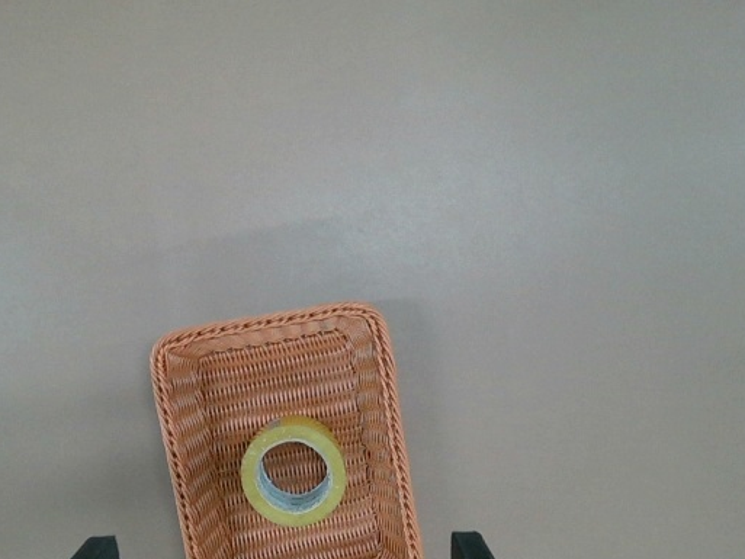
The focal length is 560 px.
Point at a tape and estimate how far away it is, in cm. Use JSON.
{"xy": [282, 507], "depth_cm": 59.8}
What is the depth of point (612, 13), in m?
0.600
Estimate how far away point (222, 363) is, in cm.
63.2
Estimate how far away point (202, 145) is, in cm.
60.9
